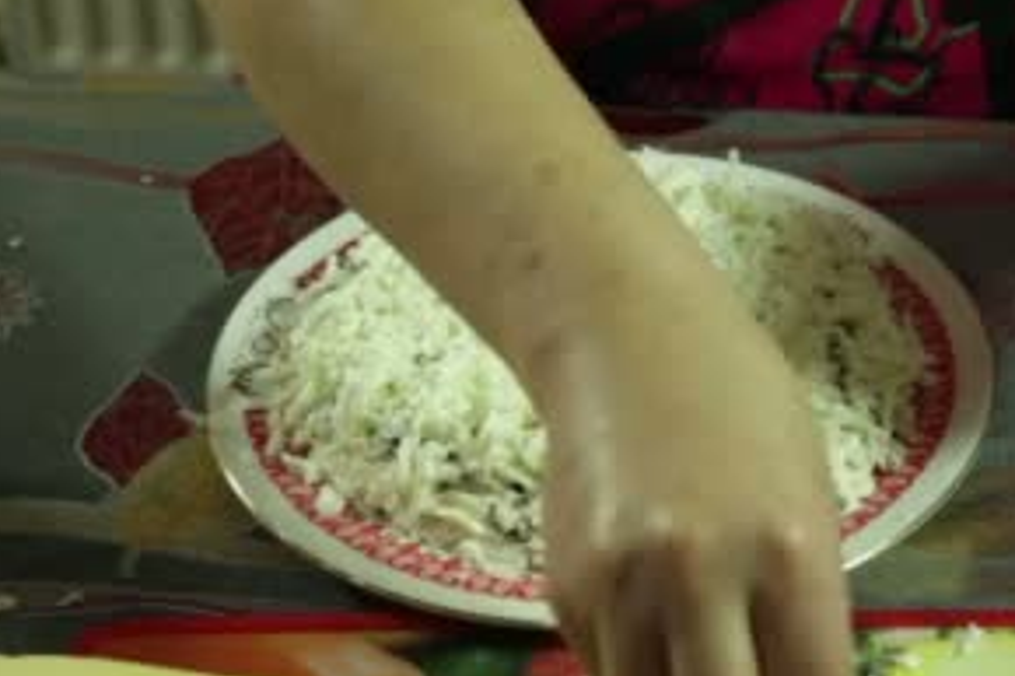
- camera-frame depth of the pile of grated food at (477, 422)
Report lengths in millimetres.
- 1098 millimetres
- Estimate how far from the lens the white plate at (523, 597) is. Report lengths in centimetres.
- 105.4 centimetres
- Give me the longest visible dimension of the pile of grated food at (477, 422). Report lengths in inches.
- 7.8 inches
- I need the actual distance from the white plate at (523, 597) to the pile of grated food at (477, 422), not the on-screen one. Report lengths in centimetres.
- 6.9 centimetres
